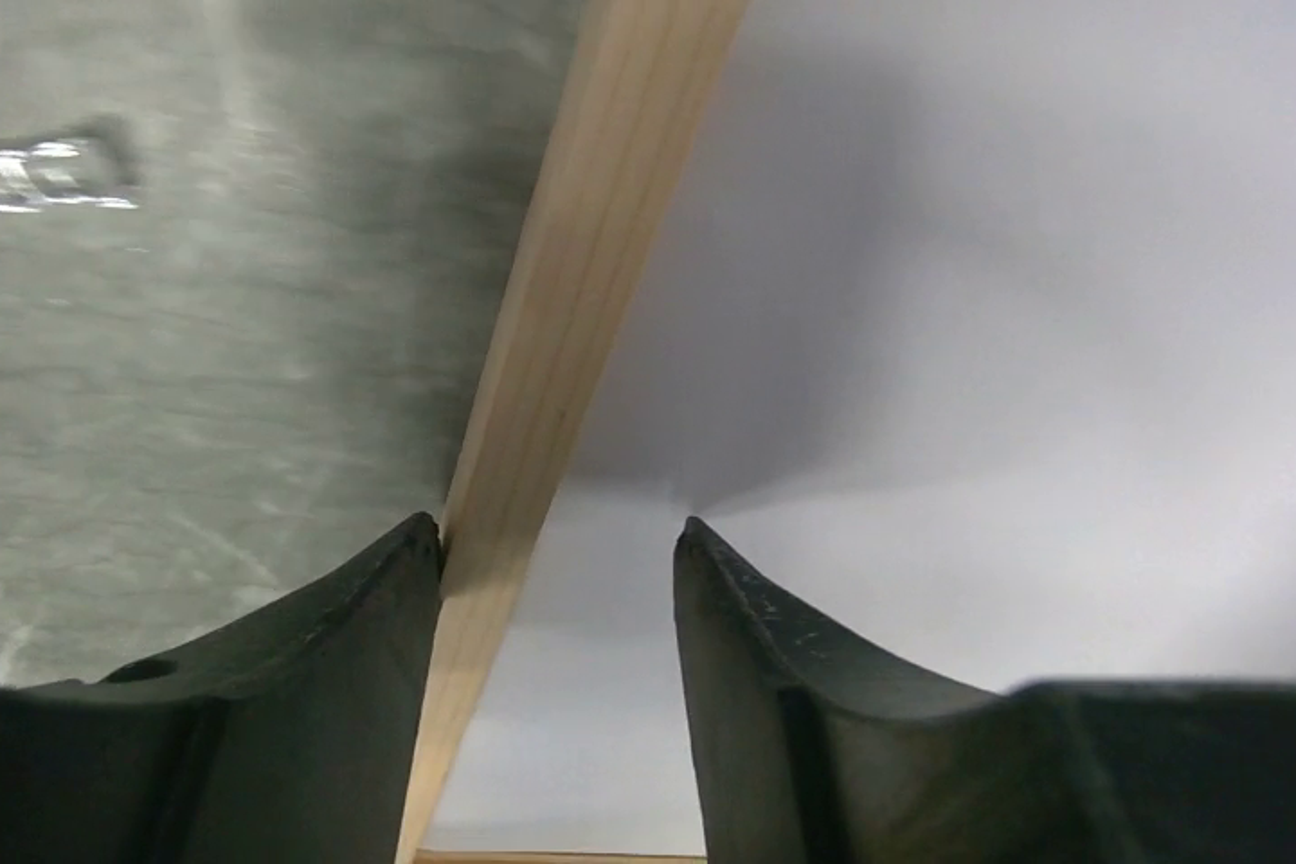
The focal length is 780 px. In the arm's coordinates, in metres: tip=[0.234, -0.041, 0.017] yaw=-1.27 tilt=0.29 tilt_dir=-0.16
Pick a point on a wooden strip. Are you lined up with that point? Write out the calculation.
Wooden strip: pixel (652, 44)
Where the gripper would land: (553, 491)
Error right in the picture: about 0.014 m
Error up in the picture: about 0.083 m
Picture right, in the arm's axes = (cos(yaw), sin(yaw)) = (cos(-1.27), sin(-1.27)) = (0.296, -0.955)
Picture up, in the arm's axes = (-sin(yaw), cos(yaw)) = (0.955, 0.296)
Move = error right * picture right + error up * picture up = 0.014 * (0.296, -0.955) + 0.083 * (0.955, 0.296) = (0.083, 0.011) m
Target = tip + move = (0.234, -0.041) + (0.083, 0.011) = (0.317, -0.030) m
Length of the move = sqrt(0.083^2 + 0.011^2) = 0.084 m
Lined up (within 0.02 m)? 0.084 >= 0.02, so no
